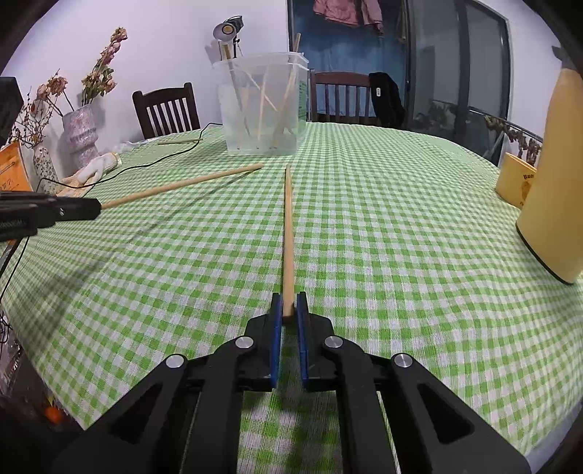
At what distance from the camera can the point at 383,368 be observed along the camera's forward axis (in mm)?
66

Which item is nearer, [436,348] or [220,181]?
[436,348]

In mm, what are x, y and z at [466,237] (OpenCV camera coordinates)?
(179, -3, 175)

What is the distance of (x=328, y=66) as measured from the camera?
2.347 metres

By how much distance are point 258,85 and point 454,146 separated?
604 millimetres

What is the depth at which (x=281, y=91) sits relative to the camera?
289 millimetres

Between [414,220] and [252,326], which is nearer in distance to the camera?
[252,326]

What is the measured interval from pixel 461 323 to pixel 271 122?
1.177 ft

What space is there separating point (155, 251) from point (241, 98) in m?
0.276

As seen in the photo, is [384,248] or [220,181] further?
[220,181]

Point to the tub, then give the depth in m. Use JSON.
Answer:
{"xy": [263, 106], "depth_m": 0.310}

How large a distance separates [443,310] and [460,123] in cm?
252.1

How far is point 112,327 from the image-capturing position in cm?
11.2

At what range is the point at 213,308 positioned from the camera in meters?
0.132

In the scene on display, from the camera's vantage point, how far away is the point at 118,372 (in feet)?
0.289

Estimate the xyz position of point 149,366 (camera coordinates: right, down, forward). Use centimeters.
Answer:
(-8.1, 7.2, 9.6)

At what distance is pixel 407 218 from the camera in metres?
0.202

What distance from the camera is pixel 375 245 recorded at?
0.568 feet
